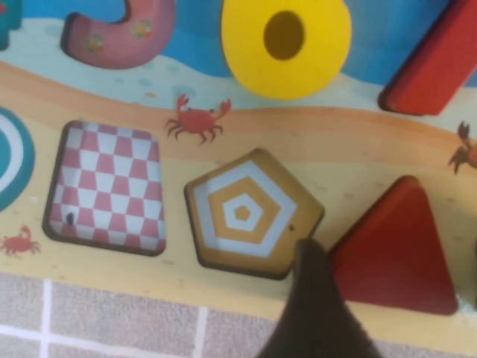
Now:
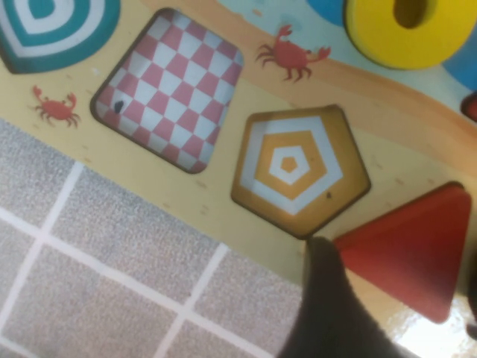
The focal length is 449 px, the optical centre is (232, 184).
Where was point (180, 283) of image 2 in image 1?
[180, 338]
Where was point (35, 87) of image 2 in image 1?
out of view
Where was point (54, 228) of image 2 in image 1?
[52, 327]
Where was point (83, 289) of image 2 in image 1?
out of view
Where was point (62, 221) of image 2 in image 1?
[55, 318]
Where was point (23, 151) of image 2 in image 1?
out of view
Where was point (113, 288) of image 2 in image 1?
out of view
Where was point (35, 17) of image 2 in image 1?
out of view
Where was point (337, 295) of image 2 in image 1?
on the gripper
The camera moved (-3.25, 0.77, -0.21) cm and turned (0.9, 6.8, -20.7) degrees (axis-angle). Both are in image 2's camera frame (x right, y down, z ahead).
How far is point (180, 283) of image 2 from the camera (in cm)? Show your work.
In image 1: (180, 338)
Lens distortion: small
With the camera's turn undone = (180, 338) rotated by (-0.9, -6.8, 20.7) degrees = (71, 311)
Disparity in x = 71 − 180 = -109 px
Pixels from centre = 71 − 232 = -161 px
Depth = (focal length × move right − pixels from centre × move ahead) / disparity = (449 × (-3.25) − (-161) × (-0.21)) / (-109) = (-1459.25 − 33.81) / (-109) = -1493.06 / (-109) = 13.7 cm
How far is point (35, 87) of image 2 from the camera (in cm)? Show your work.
In image 1: out of view, so can't triangulate
Depth ≈ 12.5 cm
